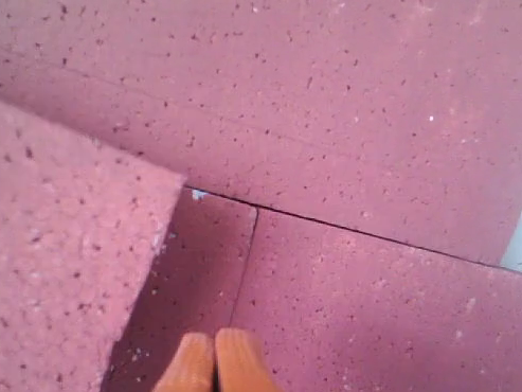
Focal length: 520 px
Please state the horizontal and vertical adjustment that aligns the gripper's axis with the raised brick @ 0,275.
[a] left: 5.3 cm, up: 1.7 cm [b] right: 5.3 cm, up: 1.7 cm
a

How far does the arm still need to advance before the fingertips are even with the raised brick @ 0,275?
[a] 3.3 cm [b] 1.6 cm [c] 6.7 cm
b

